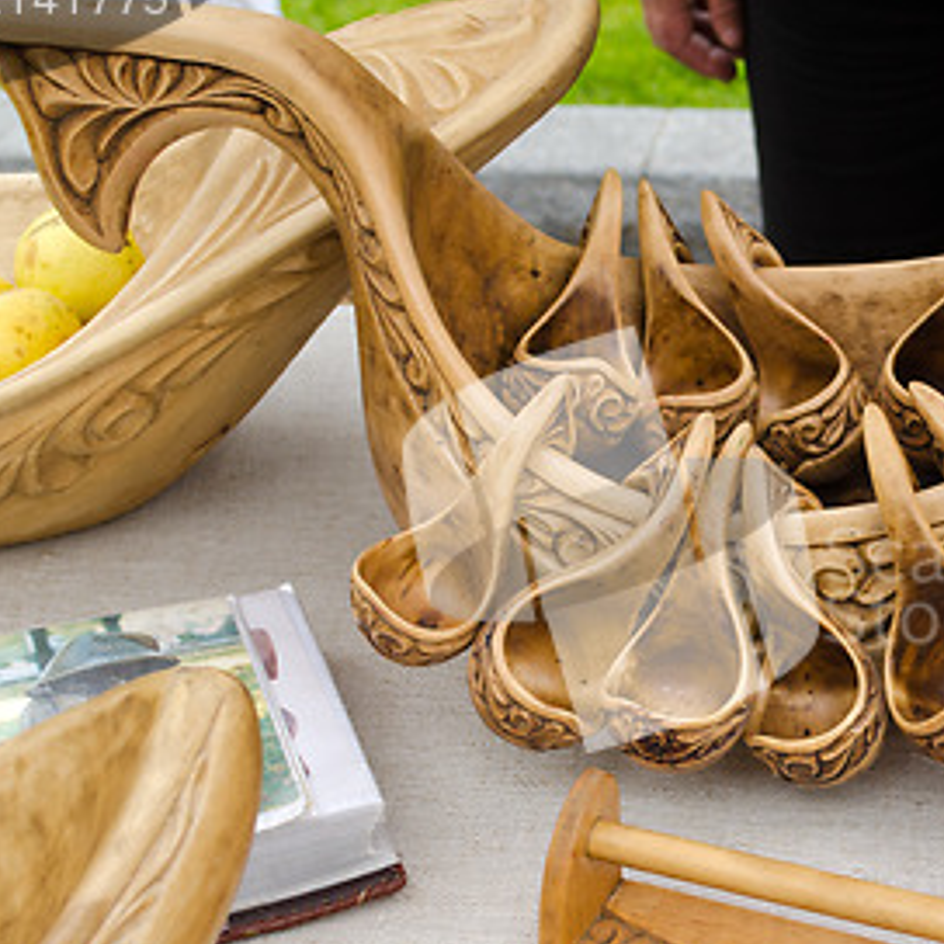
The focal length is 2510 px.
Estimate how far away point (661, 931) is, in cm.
116.2
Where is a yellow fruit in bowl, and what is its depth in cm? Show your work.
Position in the image: (71, 265)
Edge pixels: (19, 244), (126, 282)
Size in pixels = √((126 − 19)² + (282 − 244)²) = 114 px
Real size ≈ 6.5 cm
Distance = focal length × real size / size in pixels = 2510 × 6.5 / 114 = 143.1 cm
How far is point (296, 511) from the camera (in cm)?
148.9
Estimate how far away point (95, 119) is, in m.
1.292
